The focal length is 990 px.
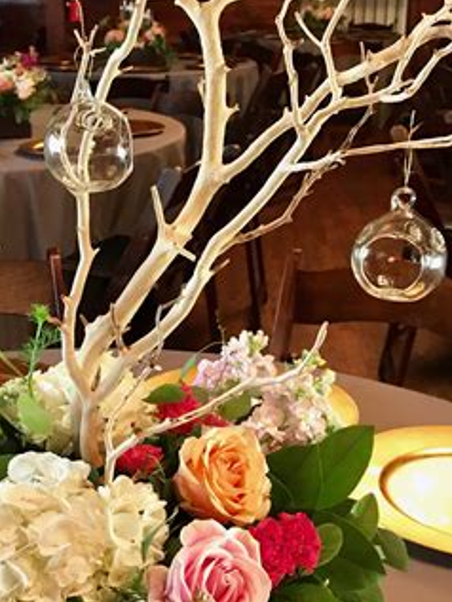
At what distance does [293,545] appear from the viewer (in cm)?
73

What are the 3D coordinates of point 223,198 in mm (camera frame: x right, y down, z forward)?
(-10, -319, 3094)

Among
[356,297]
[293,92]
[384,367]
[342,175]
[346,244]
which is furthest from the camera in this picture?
[342,175]

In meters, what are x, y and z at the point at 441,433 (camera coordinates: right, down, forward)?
(0.29, 0.18, 1.33)

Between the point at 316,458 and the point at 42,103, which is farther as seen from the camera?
the point at 42,103

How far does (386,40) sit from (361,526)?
312 inches

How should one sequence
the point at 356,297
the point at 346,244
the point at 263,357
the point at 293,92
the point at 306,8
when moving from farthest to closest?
the point at 306,8
the point at 346,244
the point at 356,297
the point at 263,357
the point at 293,92

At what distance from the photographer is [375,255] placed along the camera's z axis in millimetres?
1150

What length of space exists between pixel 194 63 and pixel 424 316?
16.4 feet

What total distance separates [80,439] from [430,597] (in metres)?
0.44

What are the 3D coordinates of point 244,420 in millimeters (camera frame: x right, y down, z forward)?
(16, 110, 908)

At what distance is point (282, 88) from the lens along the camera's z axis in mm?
5543

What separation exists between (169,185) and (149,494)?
75.0 inches

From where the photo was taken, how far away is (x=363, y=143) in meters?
8.12

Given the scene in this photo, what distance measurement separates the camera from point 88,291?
3.05m

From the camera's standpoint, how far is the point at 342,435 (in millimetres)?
837

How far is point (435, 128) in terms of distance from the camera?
4793 mm

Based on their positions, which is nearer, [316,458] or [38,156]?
[316,458]

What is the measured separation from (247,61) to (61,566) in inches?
247

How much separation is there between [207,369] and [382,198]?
17.9 ft

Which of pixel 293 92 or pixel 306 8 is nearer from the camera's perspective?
pixel 293 92

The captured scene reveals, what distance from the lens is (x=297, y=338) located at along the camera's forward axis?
3918 mm

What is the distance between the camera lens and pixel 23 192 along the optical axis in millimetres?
3124
